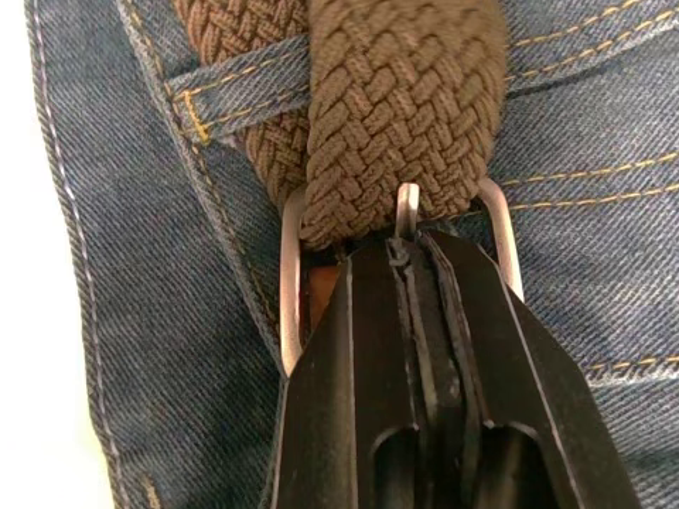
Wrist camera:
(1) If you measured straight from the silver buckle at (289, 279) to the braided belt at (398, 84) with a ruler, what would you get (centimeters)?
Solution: Around 3.4 cm.
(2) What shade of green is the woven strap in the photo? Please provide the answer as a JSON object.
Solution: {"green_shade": null, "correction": "The woven strap is brown, not green."}
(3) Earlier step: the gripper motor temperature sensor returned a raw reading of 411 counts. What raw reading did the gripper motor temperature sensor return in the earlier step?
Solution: 411 counts
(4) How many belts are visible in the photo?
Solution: There is one belt visible.
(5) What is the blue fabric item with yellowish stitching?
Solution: A pair of denim jeans
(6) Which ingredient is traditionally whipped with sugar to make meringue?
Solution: Egg whites
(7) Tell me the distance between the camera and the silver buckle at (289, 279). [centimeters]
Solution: Around 9.0 cm.
